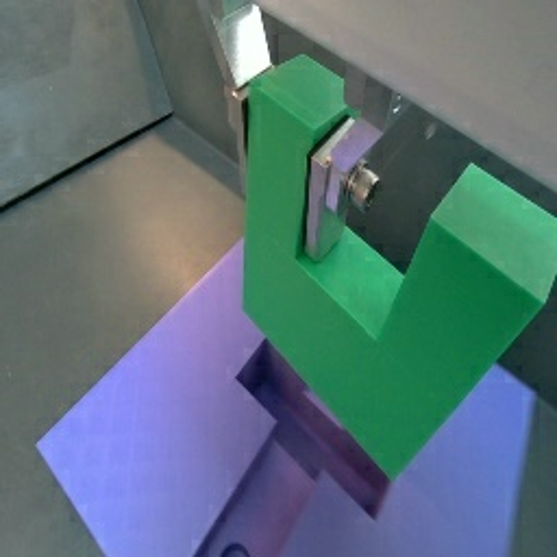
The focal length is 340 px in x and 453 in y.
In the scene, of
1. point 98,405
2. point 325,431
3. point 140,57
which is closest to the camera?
point 98,405

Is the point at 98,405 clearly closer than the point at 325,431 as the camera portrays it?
Yes

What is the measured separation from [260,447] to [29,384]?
0.629ft

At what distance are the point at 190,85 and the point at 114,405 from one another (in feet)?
1.133

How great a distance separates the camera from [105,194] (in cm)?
38.1

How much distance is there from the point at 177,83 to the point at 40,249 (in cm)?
23.8

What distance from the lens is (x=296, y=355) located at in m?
0.170

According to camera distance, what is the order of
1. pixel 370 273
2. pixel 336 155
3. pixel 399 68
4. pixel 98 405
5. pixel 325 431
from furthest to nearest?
pixel 325 431 > pixel 98 405 > pixel 370 273 > pixel 336 155 > pixel 399 68

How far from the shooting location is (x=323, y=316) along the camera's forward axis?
14.2 centimetres

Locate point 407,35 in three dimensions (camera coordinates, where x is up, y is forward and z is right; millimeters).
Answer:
(36, 66, 27)

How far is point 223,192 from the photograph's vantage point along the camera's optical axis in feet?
1.326

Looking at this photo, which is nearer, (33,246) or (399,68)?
(399,68)

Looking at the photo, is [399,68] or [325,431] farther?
[325,431]

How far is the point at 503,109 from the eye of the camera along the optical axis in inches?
2.38

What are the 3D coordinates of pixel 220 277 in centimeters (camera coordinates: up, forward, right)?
(0.0, 26.6, -4.0)

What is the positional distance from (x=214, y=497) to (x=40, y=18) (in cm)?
43.9

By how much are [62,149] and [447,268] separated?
1.398 feet

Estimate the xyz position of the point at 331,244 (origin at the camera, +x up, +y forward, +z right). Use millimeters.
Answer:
(11, 144, 25)

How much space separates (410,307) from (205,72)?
0.395 metres

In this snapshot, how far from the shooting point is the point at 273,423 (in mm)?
210

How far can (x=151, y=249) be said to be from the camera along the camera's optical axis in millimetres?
346

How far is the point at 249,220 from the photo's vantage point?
151mm

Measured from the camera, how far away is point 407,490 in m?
0.197
